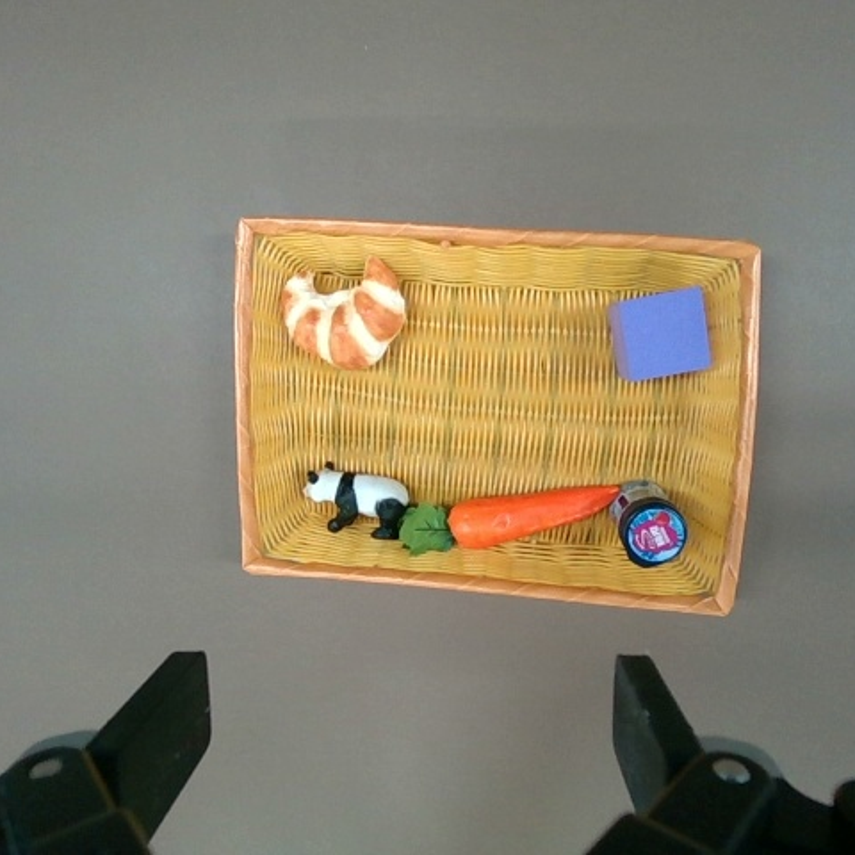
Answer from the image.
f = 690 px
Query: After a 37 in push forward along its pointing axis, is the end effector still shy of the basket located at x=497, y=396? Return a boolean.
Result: false
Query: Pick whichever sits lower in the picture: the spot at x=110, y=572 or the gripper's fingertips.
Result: the gripper's fingertips
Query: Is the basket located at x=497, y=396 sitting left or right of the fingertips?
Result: right
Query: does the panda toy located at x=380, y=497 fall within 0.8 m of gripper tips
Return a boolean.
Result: true
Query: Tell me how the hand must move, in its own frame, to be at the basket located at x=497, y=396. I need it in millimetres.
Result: 46 mm right / 58 mm up / 431 mm forward
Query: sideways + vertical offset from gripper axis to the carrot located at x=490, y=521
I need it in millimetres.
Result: 39 mm right / 44 mm down
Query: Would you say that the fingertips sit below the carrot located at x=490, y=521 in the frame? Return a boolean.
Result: true
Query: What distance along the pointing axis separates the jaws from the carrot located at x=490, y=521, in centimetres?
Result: about 40.1 cm
